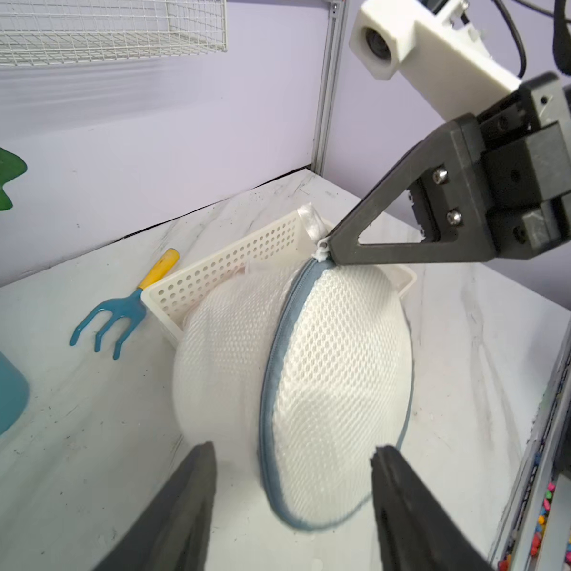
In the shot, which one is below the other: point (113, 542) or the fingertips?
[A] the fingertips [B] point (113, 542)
B
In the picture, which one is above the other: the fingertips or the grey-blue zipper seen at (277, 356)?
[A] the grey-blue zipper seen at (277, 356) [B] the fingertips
A
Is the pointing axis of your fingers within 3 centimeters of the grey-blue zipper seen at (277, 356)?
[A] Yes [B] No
A
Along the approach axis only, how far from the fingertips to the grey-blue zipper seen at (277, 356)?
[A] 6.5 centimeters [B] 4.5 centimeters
A
